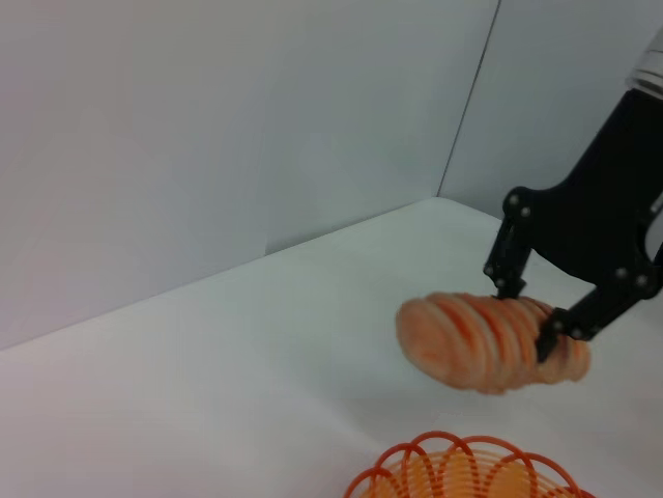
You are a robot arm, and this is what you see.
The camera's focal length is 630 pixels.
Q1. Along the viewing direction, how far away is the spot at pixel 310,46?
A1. approximately 53.5 centimetres

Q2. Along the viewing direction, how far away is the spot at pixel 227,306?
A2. approximately 53.0 centimetres

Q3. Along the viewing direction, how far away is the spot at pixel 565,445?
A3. approximately 45.3 centimetres

